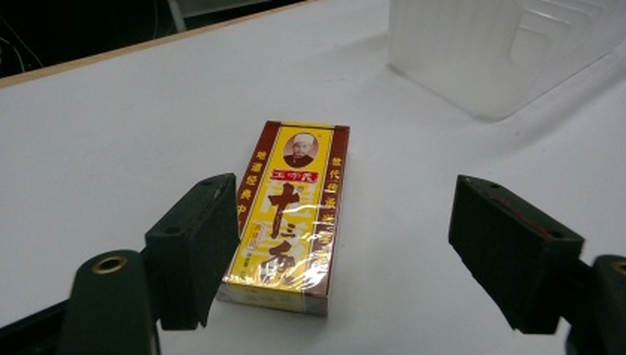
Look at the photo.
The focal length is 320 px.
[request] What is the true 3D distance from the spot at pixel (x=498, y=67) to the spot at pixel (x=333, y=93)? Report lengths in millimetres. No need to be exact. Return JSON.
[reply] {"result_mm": 131}
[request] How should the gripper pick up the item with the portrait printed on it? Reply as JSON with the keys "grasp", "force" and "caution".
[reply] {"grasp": "close the fingers on its two long sides, near the middle", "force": "gentle", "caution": "the carton may crush if squeezed hard, and its shiny surface may be slippery"}
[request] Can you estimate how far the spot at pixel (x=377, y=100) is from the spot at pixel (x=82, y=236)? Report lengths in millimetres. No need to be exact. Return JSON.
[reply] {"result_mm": 241}
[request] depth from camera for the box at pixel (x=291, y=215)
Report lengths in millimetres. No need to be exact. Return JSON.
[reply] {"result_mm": 177}
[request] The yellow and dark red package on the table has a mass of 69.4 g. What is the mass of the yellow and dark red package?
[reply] The yellow and dark red package has a mass of 69.4 g.
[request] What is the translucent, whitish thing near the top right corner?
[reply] A plastic tub or container
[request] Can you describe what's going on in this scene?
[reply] A gripper with two dark fingers is reaching over a pale tabletop. Between the fingers lies a shiny yellow and dark red carton with Chinese writing and a small portrait on it. A translucent plastic container sits farther back on the right, and the table's edge shows at the upper left.
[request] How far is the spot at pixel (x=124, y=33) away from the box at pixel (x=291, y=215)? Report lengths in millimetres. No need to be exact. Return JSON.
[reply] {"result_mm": 1684}
